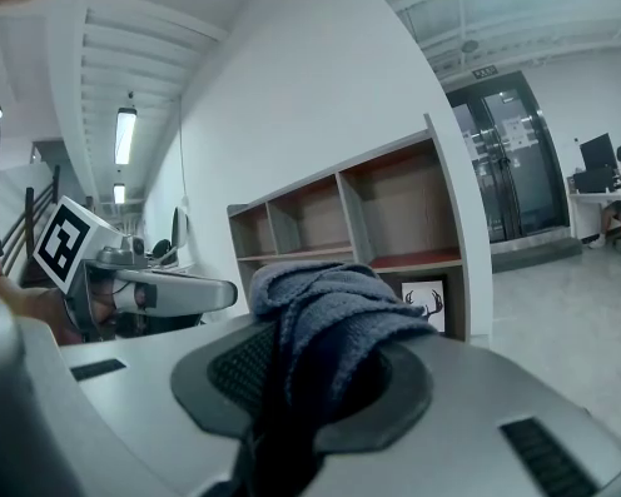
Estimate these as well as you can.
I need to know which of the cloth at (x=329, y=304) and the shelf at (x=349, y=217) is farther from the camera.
The shelf
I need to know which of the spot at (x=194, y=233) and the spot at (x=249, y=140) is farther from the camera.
The spot at (x=194, y=233)
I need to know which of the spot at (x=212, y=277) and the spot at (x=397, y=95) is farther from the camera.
The spot at (x=212, y=277)
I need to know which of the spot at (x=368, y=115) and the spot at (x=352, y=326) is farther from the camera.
The spot at (x=368, y=115)
